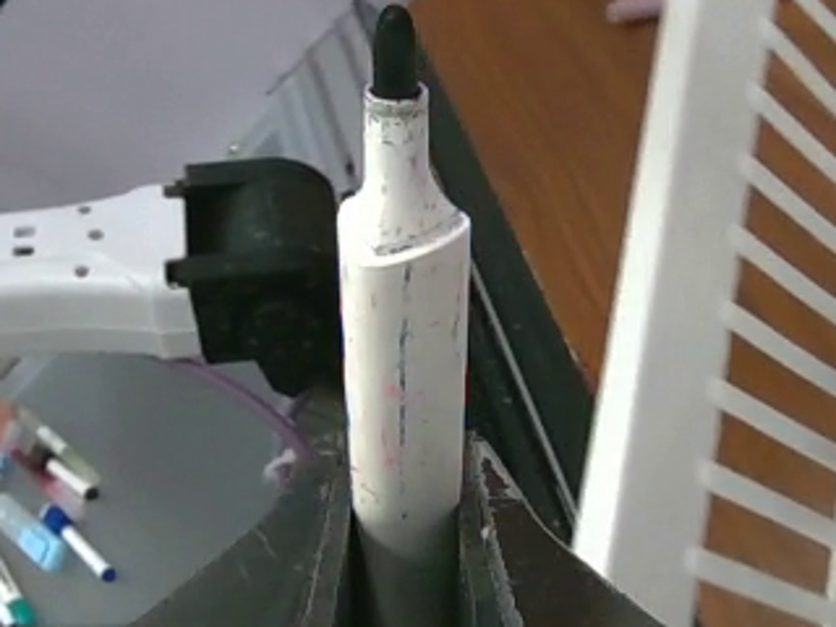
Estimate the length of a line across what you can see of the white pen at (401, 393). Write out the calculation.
Actual size ≈ 1.2 cm
Edges: (346, 393), (463, 393)
Size in the image = 463 - 346 = 117 px
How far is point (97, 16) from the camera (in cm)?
66.3
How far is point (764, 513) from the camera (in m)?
0.271
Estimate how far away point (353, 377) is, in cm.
10.2
